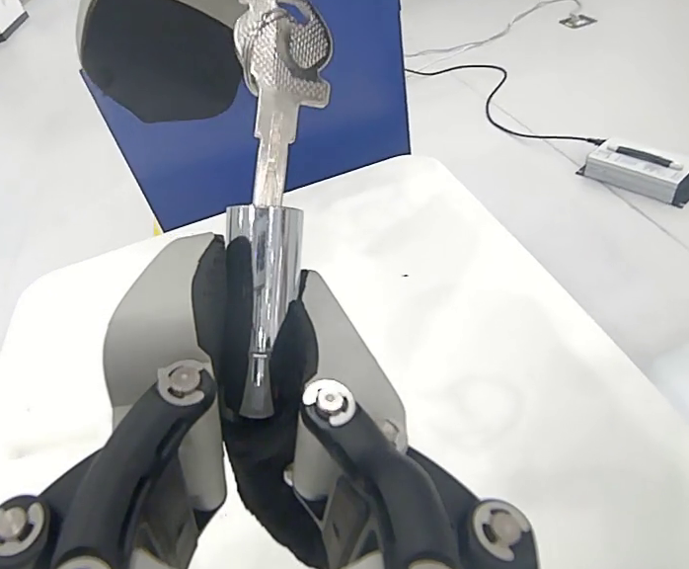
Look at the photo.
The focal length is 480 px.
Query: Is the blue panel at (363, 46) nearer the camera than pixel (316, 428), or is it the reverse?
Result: I'd say pixel (316, 428).
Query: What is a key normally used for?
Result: Opening and closing locks.
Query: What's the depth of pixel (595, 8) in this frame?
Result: Approximately 2438 millimeters.
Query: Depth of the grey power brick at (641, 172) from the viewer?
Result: Around 1420 millimeters.
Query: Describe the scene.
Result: A gripper with black pads holds a shiny chrome cylinder with a key sticking out of its far end, above a white surface. Behind it are a blue panel and part of a grey and black object. On the pale floor to the right sits a grey box with a black cable.
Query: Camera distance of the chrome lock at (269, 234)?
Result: It's roughly 109 millimeters from the lens.
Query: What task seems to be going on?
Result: Putting a key into or taking it out of a lock cylinder.
